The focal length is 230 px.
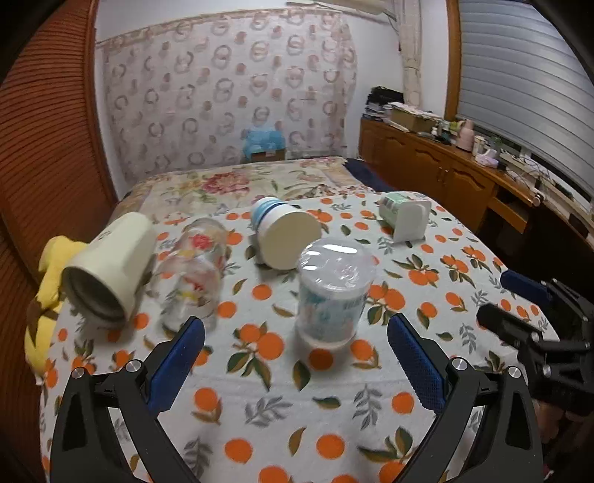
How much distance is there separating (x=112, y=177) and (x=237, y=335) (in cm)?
234.7

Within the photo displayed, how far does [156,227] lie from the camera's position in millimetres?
332

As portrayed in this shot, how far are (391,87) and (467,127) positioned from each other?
1075 millimetres

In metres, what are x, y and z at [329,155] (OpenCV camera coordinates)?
(0.320, -0.943, 2.083)

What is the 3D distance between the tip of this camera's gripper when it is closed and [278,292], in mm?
107

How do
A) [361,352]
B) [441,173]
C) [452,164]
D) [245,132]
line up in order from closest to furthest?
[361,352], [452,164], [441,173], [245,132]

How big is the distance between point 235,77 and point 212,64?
0.802ft

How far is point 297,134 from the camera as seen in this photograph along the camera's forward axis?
1920mm

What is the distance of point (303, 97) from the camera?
1.707 m

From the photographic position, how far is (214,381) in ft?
0.521

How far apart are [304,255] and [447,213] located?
37.2 centimetres

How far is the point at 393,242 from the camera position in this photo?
0.303 meters

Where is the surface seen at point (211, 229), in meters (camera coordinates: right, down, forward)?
(-0.093, -0.024, 0.235)

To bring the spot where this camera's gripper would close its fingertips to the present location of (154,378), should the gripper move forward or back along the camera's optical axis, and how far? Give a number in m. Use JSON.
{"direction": "back", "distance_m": 0.070}

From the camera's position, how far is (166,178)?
1.158m

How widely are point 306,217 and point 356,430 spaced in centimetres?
20.2

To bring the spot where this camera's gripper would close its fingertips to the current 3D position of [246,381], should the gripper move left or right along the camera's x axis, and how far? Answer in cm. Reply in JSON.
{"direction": "left", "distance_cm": 4.1}

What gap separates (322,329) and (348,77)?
7.475ft

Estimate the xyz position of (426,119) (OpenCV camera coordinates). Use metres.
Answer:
(1.005, -1.027, 1.336)

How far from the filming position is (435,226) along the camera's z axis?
0.341 m

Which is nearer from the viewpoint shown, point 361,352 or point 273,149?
point 361,352

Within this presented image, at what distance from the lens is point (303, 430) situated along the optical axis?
131mm

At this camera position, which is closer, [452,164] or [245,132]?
[452,164]

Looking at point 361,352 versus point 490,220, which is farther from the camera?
point 490,220

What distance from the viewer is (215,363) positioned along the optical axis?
0.172 meters

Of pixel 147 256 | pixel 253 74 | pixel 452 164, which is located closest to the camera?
pixel 147 256

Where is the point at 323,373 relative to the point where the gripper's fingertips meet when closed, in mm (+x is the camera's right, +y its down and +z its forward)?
(22, 65, 38)
